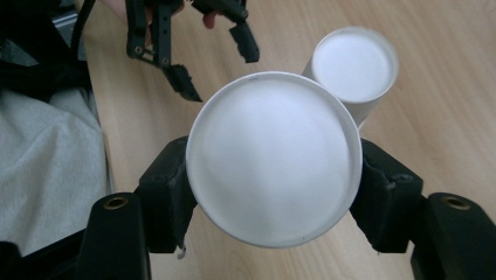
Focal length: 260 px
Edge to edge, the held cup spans 2 inches.
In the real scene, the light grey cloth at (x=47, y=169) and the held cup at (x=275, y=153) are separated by 13 inches, point to point.
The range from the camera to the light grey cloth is 12 inches.
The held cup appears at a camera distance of 3 inches.
